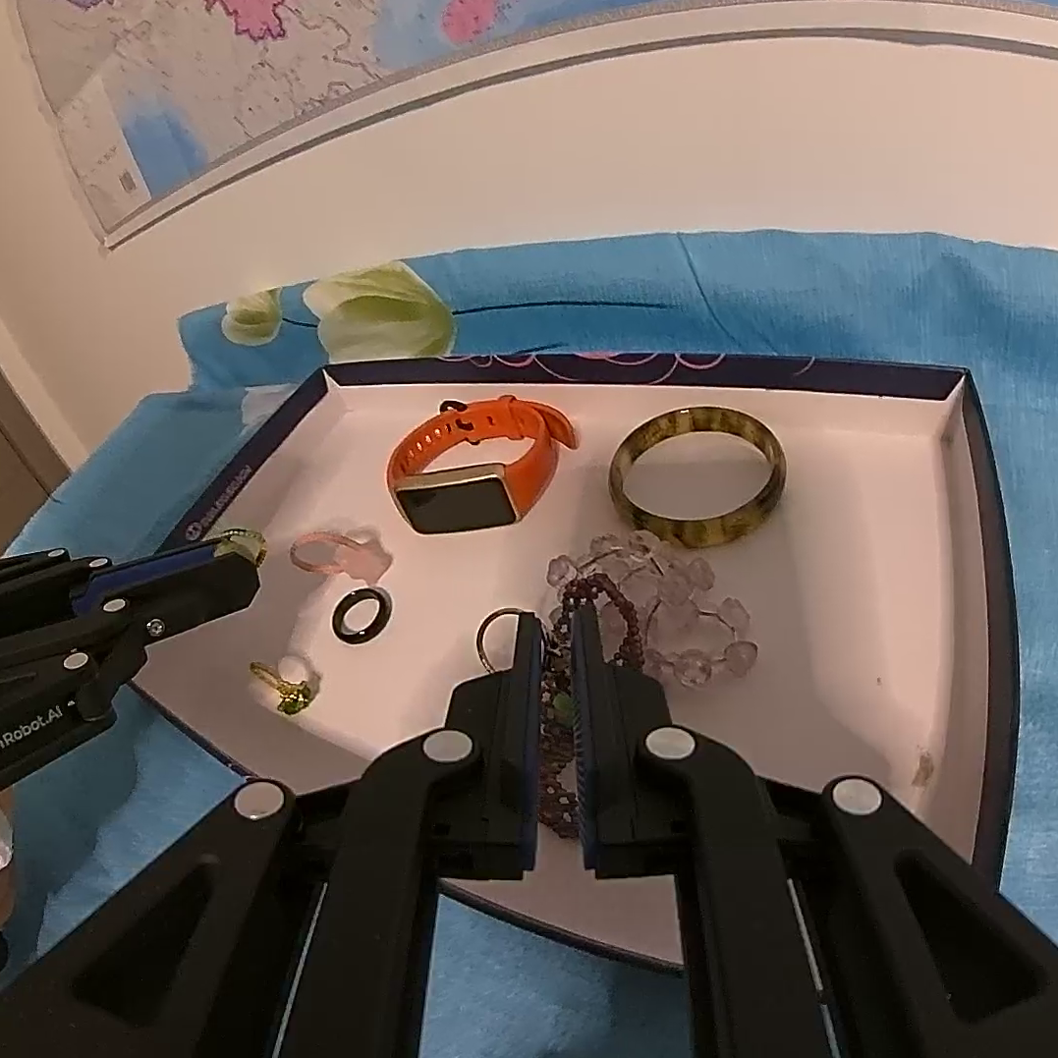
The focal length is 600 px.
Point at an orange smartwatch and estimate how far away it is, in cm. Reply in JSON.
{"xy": [457, 499], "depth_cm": 21.0}
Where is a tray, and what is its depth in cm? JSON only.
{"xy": [871, 588], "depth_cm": 15.7}
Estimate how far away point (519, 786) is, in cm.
7.3
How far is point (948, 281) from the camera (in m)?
0.21
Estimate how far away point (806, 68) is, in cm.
19.0
